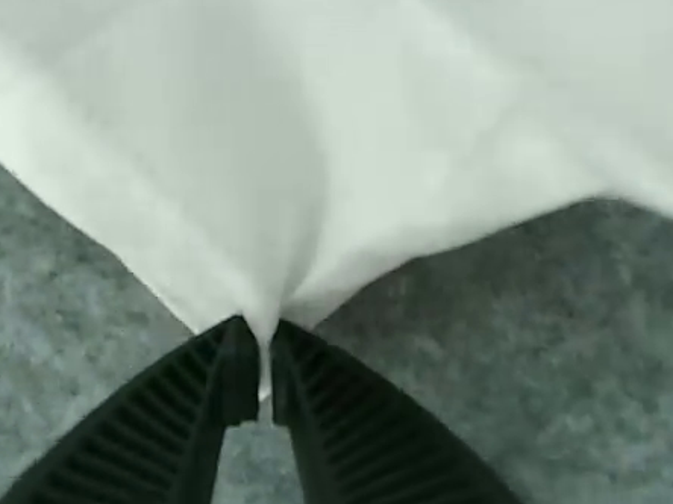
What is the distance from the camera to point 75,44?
4.04 inches

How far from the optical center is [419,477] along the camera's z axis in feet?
0.298

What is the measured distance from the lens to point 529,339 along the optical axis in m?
0.134

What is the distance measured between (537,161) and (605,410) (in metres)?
0.060

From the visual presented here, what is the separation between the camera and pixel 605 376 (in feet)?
0.456

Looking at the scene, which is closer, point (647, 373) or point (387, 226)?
point (387, 226)

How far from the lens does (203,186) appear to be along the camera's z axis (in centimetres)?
11.2

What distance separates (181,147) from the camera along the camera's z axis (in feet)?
0.360

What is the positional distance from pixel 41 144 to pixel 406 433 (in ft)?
0.238

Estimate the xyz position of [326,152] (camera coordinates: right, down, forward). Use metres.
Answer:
(-0.002, -0.016, 0.112)

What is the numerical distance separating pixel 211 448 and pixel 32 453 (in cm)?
5.5

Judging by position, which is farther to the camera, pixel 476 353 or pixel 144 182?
pixel 476 353

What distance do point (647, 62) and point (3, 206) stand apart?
110mm

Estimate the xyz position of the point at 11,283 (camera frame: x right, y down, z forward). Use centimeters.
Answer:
(-5.9, 0.6, 12.3)

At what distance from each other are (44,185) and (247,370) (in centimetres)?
4.6

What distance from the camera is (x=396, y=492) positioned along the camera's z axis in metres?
0.089

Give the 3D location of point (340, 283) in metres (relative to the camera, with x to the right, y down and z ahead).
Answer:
(0.001, 0.006, 0.121)

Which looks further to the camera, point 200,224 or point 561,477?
point 561,477

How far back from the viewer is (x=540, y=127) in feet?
0.362

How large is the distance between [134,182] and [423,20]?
0.174 ft

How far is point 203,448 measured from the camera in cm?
10.2
